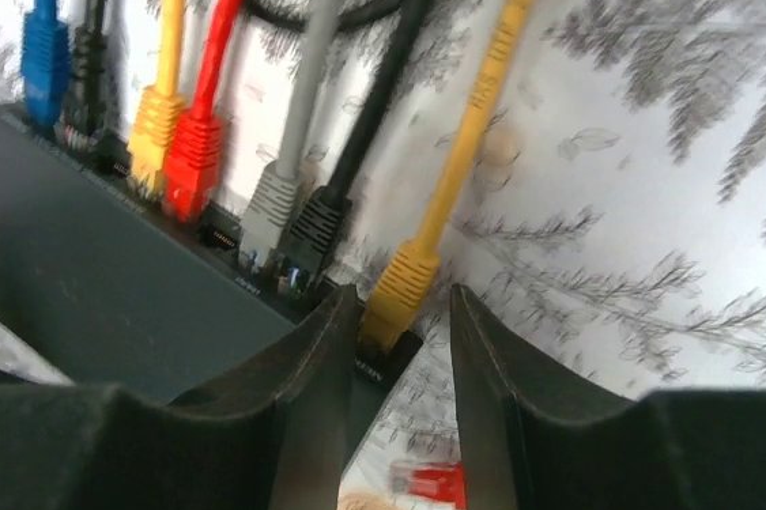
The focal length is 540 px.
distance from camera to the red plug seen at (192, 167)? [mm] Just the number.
156

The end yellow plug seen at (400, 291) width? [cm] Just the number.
1.3

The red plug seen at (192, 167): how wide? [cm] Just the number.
1.5

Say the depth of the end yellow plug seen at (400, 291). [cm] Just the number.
14.2

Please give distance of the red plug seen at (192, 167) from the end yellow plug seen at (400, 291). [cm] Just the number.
7.2

